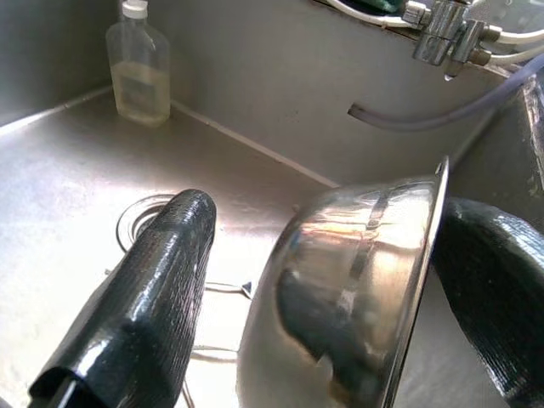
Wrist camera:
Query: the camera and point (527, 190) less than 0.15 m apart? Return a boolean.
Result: False
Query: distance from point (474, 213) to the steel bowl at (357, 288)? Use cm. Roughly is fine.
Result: 3
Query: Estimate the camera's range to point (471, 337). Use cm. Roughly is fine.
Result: 7
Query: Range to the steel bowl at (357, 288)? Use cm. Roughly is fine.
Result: 7
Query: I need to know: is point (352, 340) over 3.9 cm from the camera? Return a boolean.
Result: True
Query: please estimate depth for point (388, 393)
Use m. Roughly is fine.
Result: 0.06
